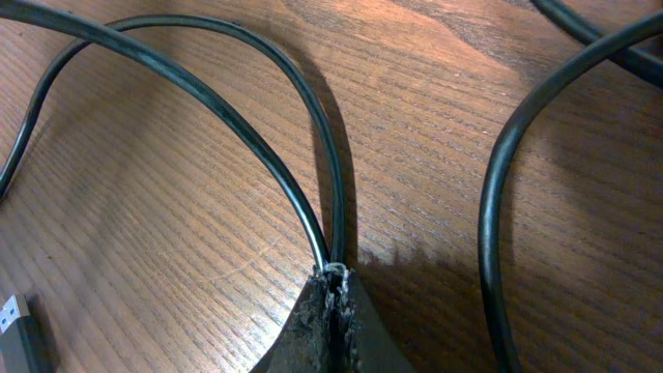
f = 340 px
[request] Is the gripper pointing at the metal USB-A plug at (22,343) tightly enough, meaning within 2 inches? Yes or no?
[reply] no
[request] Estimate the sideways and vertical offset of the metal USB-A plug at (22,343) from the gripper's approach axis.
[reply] You'd move 12.1 centimetres to the left and 4.0 centimetres down.
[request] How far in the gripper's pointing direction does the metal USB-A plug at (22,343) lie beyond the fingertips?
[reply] 2.1 centimetres ahead.
